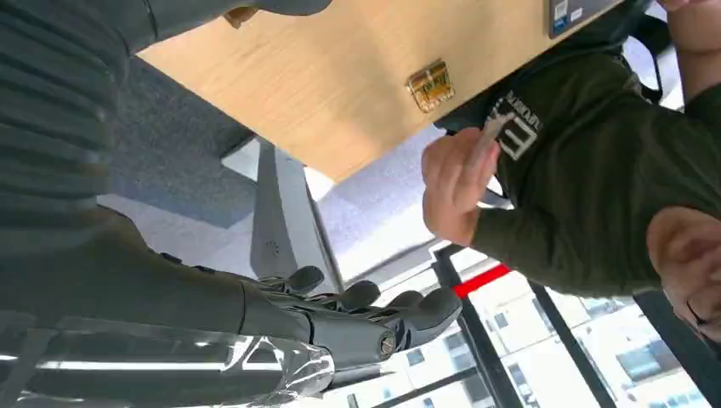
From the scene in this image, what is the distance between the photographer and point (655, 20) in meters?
0.806

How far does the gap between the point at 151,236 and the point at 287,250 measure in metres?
1.010

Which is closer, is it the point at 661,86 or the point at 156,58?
the point at 156,58

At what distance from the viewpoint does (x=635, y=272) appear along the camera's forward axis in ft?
2.101

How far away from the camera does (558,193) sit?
738 mm

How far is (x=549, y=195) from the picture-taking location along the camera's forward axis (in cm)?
74.9

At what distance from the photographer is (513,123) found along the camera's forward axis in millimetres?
839

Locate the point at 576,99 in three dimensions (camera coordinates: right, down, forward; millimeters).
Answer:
(451, -227, 767)

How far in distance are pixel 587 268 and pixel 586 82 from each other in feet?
1.287

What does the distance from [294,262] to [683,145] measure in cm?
107.0

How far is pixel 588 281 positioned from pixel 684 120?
1.135 feet

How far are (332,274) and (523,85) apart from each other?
1031mm

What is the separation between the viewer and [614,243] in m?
0.661

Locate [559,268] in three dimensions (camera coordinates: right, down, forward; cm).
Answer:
(36.5, 11.4, 67.5)

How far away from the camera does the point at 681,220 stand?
588 mm

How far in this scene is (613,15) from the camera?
753 millimetres

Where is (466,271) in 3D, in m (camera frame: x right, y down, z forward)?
(1.051, 0.650, 3.678)

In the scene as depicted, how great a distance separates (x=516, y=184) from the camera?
2.848 feet

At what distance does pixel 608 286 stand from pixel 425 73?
1.697 ft

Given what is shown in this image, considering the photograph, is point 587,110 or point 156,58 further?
point 587,110
